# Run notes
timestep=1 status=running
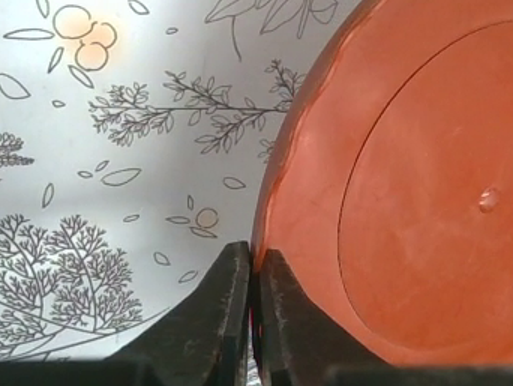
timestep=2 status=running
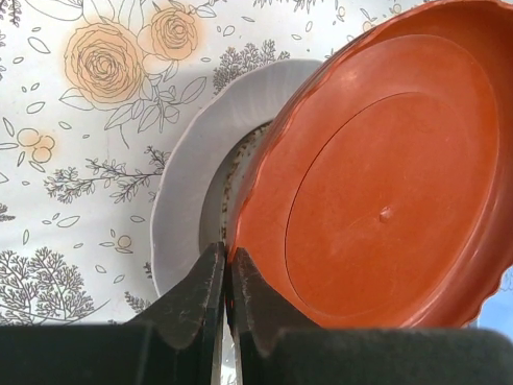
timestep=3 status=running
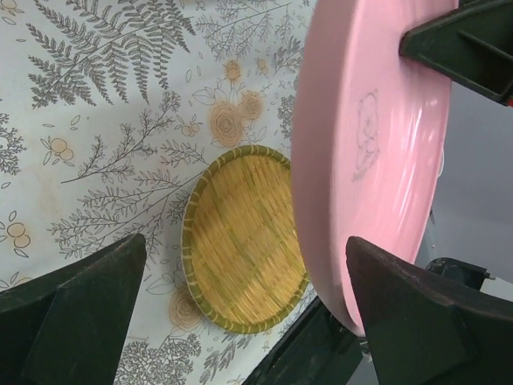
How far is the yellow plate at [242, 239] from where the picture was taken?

The yellow plate at [242, 239] has a depth from the camera of 33.1 centimetres.

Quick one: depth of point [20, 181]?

Measured from the camera, point [20, 181] is 21.1 centimetres away.

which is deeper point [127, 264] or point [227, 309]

Comparing point [127, 264] with point [227, 309], the object at greater depth is point [227, 309].

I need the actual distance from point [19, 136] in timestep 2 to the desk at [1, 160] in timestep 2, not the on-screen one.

Measured in 3D, the distance from point [19, 136] in timestep 2 to the desk at [1, 160] in timestep 2 is 1.4 centimetres.

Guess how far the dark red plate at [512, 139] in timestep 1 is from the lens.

Relative to the camera, the dark red plate at [512, 139] in timestep 1 sits at a depth of 17.2 centimetres.

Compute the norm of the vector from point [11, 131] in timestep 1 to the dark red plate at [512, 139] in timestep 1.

distance from point [11, 131] in timestep 1 to the dark red plate at [512, 139] in timestep 1 is roughly 14.1 centimetres

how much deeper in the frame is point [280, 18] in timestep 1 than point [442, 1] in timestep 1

Point [280, 18] in timestep 1 is farther from the camera than point [442, 1] in timestep 1 by 3.0 centimetres.

